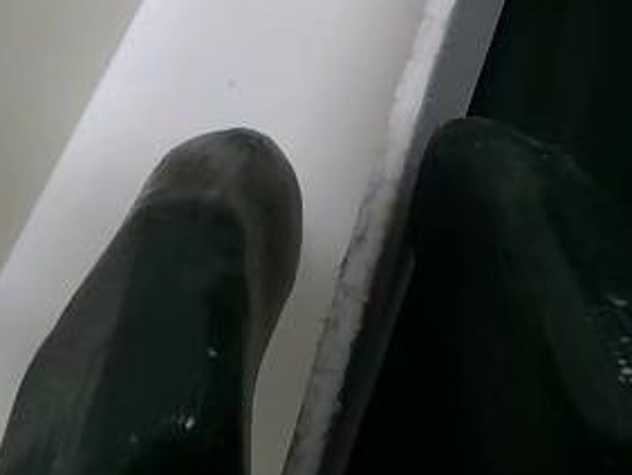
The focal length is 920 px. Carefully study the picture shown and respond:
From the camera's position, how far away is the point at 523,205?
0.246 feet

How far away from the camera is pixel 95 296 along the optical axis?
6.9 centimetres

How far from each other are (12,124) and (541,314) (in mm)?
102

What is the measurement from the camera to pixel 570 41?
0.14 m

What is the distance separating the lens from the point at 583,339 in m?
0.06

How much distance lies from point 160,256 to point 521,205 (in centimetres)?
2.9

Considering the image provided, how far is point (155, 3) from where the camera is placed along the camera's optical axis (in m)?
0.16

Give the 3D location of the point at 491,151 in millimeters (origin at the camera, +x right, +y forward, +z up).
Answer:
(16, 83, 8)

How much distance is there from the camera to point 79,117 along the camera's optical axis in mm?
154

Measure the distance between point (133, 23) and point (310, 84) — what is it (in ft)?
0.13

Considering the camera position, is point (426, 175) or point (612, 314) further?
point (426, 175)

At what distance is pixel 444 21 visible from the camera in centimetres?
10.2

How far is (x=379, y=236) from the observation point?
0.09 meters

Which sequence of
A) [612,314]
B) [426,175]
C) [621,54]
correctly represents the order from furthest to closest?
[621,54], [426,175], [612,314]

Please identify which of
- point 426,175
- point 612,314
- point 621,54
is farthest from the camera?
point 621,54

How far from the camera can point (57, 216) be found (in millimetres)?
146

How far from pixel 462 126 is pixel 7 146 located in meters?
0.08

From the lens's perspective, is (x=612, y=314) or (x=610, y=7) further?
(x=610, y=7)

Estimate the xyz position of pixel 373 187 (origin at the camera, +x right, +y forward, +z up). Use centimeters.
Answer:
(0.6, 9.3, 0.5)

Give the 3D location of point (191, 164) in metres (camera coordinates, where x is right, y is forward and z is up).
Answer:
(-0.012, 0.083, 0.007)

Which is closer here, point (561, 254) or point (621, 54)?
point (561, 254)
